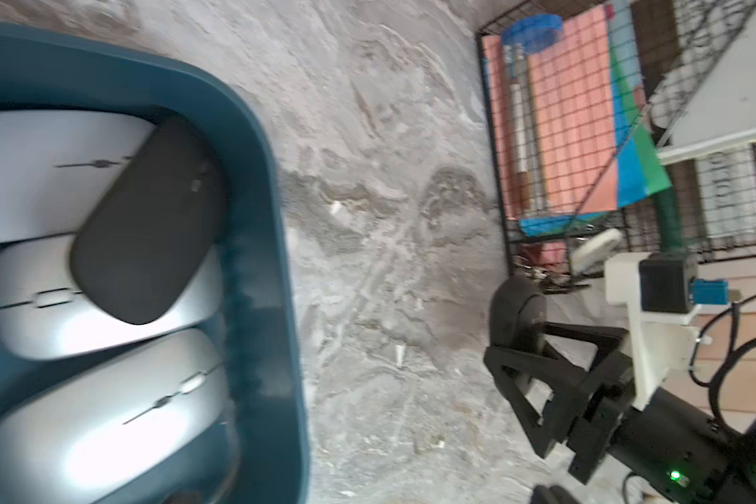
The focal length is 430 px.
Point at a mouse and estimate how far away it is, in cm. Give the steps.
Position in the image: (112, 421)
Edge pixels: (82, 372), (135, 478)
Apparent size = √((135 - 82)² + (478 - 372)²) = 119 px
Physical size ≈ 5.7 cm
Distance from the camera = focal length × physical size / apparent size = 430 × 5.7 / 119 = 20.6 cm
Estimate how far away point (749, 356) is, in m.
0.64
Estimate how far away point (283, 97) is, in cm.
33.2
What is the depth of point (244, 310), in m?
0.27
